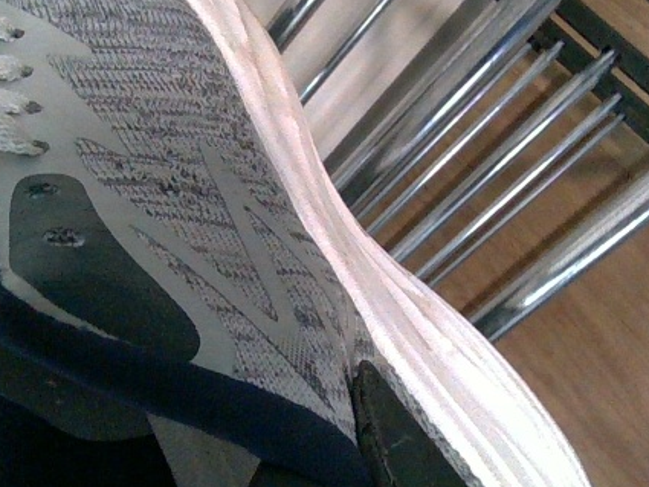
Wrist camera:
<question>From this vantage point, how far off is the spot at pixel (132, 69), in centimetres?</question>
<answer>The spot at pixel (132, 69) has a depth from the camera of 12.3 cm.</answer>
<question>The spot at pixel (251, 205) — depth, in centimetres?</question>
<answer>The spot at pixel (251, 205) has a depth from the camera of 10.9 cm.</answer>
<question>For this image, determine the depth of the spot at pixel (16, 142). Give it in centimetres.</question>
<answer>The camera is separated from the spot at pixel (16, 142) by 10.0 cm.</answer>
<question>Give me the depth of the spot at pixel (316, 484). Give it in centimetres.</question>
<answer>The depth of the spot at pixel (316, 484) is 6.8 cm.</answer>
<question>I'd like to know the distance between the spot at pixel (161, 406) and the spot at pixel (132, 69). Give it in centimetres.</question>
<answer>A string stretched from the spot at pixel (161, 406) to the spot at pixel (132, 69) would measure 7.9 cm.</answer>
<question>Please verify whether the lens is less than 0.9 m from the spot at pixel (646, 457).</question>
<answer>yes</answer>
